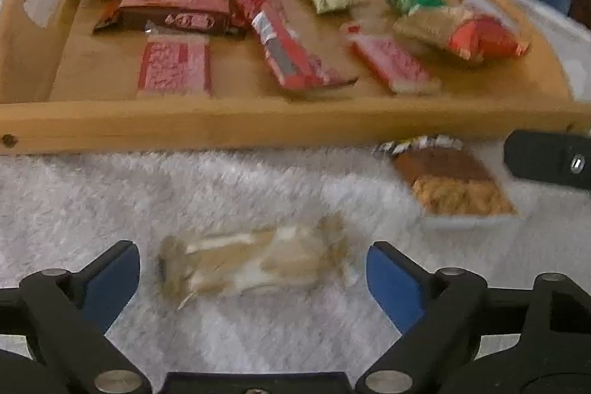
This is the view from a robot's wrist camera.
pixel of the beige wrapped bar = (x=252, y=260)
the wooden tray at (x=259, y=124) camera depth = 8in
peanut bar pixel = (x=451, y=179)
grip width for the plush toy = not in view
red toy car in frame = no
